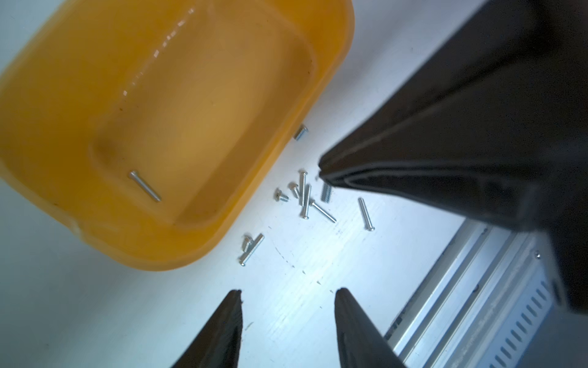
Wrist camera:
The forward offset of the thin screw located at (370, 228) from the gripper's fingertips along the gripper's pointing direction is 11.0 cm.
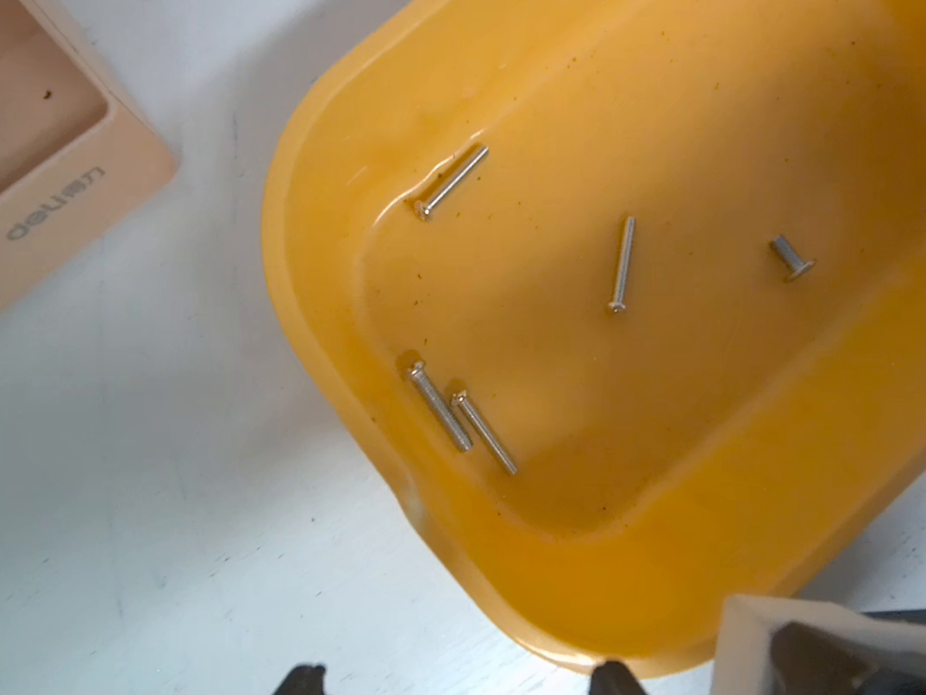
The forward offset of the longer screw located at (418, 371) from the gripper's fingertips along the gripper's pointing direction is 11.0 cm.
